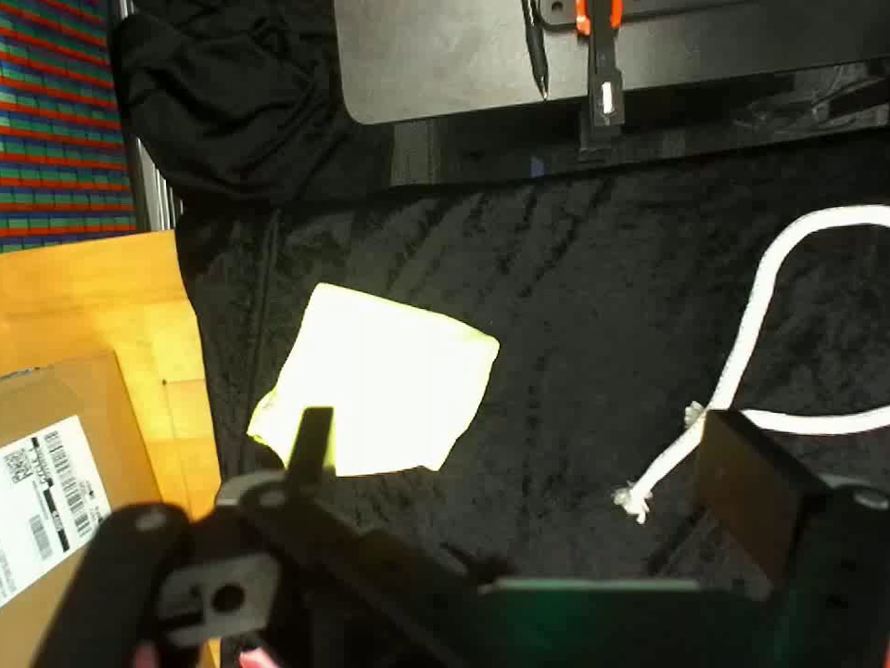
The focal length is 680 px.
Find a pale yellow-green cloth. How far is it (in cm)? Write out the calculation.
Position in the image: (386, 363)
Edges: (286, 362), (468, 424)
Apparent size = sqrt((468 - 286)^2 + (424 - 362)^2) = 192 px
Physical size ≈ 17.0 cm
Depth = focal length * physical size / apparent size = 680 * 17.0 / 192 = 60.2 cm
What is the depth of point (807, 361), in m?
0.534
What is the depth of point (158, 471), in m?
0.680
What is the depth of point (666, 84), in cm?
46.3
